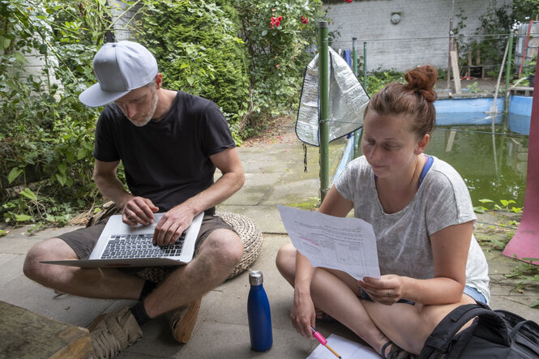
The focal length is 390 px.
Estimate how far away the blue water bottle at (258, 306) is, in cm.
171.4
